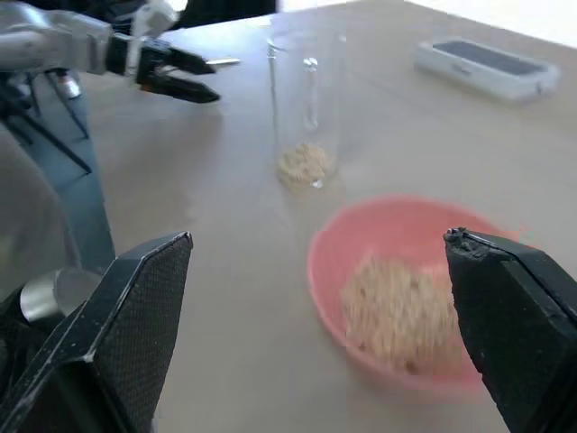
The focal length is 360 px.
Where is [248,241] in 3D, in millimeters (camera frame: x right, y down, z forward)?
(-31, 23, 305)

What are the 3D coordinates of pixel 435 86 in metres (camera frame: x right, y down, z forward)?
(0.223, -0.192, 0.523)

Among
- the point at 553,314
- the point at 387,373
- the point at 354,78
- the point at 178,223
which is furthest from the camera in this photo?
the point at 354,78

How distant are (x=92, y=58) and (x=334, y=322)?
0.44m

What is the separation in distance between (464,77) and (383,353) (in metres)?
0.44

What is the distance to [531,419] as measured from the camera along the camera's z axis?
0.214 ft

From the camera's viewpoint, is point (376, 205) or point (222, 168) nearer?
point (376, 205)

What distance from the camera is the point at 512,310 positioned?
69mm

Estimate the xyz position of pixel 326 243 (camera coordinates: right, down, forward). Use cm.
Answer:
(2.8, 1.9, 24.0)

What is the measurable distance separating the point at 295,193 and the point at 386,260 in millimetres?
121

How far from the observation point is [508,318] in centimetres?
7.0

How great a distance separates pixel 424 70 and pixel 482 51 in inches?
3.37

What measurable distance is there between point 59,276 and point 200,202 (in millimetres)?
215

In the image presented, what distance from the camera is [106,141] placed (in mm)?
436

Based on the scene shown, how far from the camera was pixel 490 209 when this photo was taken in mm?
318

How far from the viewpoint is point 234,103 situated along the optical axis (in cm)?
50.0

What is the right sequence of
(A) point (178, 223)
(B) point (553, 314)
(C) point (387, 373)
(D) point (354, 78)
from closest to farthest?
(B) point (553, 314)
(C) point (387, 373)
(A) point (178, 223)
(D) point (354, 78)

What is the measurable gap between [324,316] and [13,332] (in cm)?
31.7

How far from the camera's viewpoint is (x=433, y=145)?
0.40 meters

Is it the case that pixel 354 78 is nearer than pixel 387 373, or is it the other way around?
pixel 387 373

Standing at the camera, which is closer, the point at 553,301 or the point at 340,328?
the point at 553,301

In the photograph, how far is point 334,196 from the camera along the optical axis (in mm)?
341

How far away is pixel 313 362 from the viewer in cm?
21.9
